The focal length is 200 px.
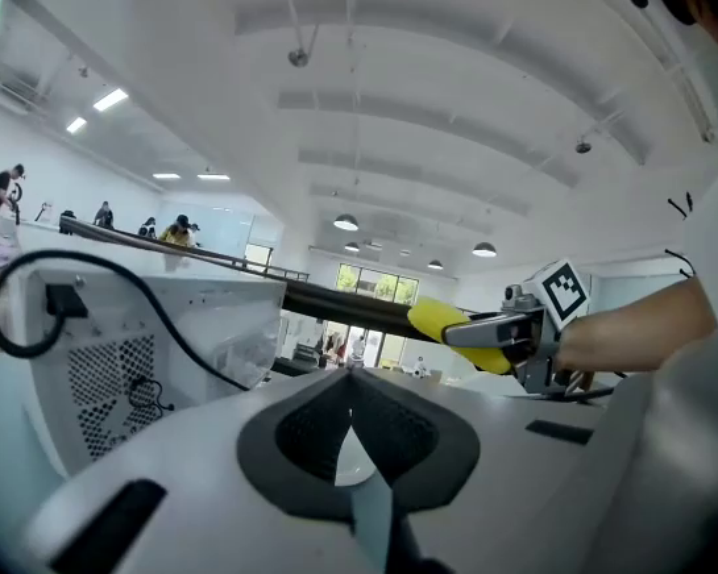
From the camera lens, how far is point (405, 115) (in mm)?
2362

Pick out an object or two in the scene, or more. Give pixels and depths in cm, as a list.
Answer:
- cob (449,319): 23.8 cm

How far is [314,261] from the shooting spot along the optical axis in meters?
6.662

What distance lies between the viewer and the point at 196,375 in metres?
0.183

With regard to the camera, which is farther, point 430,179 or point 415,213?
point 415,213

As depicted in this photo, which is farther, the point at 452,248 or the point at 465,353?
the point at 452,248

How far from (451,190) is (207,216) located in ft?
20.760

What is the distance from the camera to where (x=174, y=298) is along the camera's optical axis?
0.479ft

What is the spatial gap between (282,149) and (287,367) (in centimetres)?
411.9

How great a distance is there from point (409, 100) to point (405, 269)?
5.127 meters

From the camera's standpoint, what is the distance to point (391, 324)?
0.478 metres

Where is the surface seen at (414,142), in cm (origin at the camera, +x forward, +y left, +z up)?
(296.3, -101.3, 253.0)

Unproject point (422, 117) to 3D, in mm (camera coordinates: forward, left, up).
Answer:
(2360, -998, 2538)

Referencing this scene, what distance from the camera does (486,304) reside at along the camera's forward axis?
5.480 meters

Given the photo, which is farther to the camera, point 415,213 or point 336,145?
point 415,213

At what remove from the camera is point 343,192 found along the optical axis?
5.028m

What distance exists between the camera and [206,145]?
5.053 feet

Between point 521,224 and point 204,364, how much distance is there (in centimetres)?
626.9
